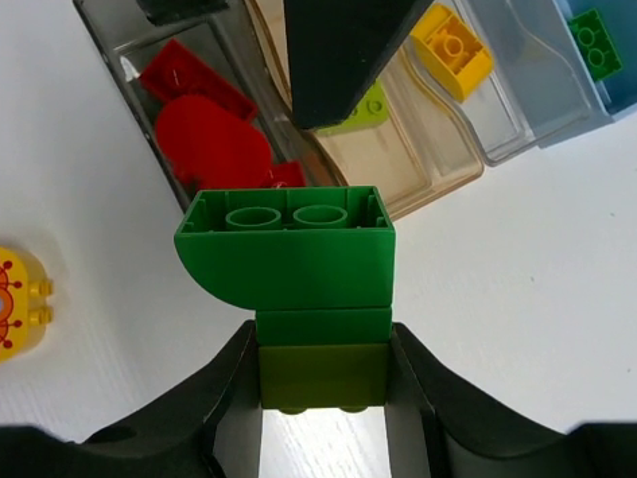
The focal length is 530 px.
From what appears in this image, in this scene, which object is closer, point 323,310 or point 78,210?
point 323,310

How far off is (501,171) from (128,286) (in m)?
0.263

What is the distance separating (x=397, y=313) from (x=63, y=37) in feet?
0.893

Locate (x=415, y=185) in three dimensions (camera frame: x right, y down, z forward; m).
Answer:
(0.066, -0.037, 0.362)

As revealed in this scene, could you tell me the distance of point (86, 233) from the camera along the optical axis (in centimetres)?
32.4

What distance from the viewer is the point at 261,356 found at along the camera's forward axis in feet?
0.415

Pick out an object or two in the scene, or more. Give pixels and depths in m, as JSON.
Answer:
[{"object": "counter", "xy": [567, 278], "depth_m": 0.378}, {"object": "grey bin", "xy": [100, 7], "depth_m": 0.282}]

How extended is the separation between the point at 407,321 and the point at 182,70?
21.1 centimetres

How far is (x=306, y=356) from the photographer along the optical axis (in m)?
0.126

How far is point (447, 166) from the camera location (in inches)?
13.44

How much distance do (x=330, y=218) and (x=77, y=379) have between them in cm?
25.2

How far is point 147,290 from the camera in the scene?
327 millimetres

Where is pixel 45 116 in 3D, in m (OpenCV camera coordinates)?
(-0.165, -0.074, 0.324)

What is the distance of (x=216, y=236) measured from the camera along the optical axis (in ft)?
0.372

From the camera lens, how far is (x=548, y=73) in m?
0.336

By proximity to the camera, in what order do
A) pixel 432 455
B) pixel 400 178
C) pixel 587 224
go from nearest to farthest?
pixel 432 455, pixel 400 178, pixel 587 224

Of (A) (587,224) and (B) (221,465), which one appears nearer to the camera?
(B) (221,465)

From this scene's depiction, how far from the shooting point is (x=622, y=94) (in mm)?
376
